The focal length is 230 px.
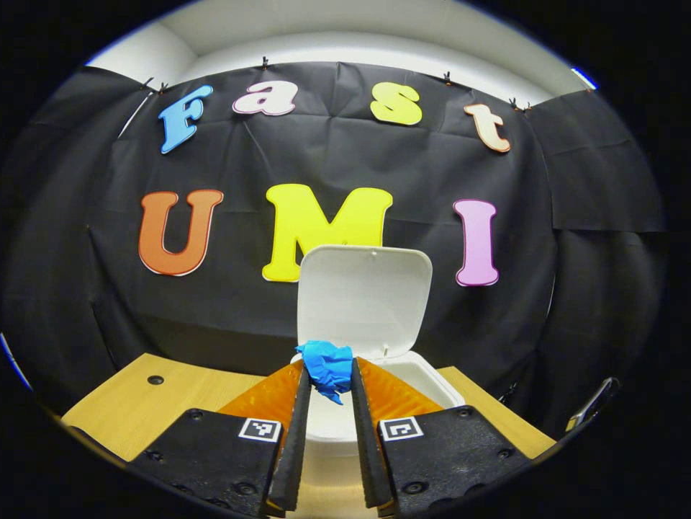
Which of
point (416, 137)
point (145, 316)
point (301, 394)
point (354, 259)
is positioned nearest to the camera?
point (301, 394)

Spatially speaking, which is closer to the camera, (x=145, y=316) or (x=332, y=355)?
(x=332, y=355)

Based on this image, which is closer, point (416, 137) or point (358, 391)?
point (358, 391)

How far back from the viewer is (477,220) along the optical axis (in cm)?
50.5

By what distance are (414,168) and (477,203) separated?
0.641ft

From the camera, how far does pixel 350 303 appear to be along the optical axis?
284 mm

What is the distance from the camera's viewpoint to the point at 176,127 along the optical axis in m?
0.356

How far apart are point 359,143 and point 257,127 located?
23.0 cm

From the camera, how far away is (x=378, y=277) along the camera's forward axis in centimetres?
28.1

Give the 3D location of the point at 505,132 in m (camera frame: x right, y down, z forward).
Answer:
(0.522, -0.463, 0.498)

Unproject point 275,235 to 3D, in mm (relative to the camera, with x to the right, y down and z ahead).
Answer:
(-134, -53, 424)

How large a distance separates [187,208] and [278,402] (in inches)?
18.40

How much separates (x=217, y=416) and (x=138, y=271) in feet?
1.698

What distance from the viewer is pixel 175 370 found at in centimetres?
37.5

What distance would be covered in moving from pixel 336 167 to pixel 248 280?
0.313 m

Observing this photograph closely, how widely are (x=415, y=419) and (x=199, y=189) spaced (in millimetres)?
517

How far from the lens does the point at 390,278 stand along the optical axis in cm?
28.3

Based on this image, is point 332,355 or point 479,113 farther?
point 479,113

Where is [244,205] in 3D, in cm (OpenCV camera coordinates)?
(-19.7, -12.1, 41.0)

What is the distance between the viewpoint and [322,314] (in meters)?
0.280

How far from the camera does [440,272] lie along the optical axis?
19.84 inches

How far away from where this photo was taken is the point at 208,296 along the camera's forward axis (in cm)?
40.1

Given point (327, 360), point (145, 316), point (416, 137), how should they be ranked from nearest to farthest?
point (327, 360), point (145, 316), point (416, 137)
